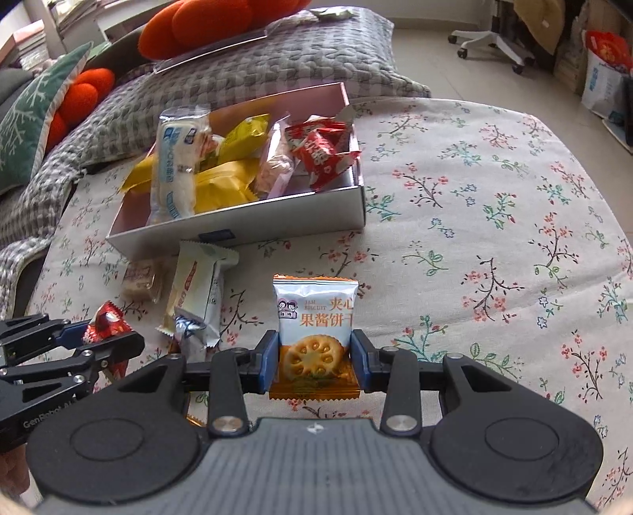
Input: I need to know which is nearer the camera, the spot at pixel (x=219, y=274) or the spot at pixel (x=245, y=114).
Output: the spot at pixel (x=219, y=274)
Input: What is the distance between the camera and the spot at pixel (x=440, y=119)? Measure in cm. Roughly is fine. Write numbers in words.
Output: thirty-one centimetres
Input: the spot at pixel (x=334, y=201) or the spot at pixel (x=450, y=84) nearer to camera
Output: the spot at pixel (x=334, y=201)
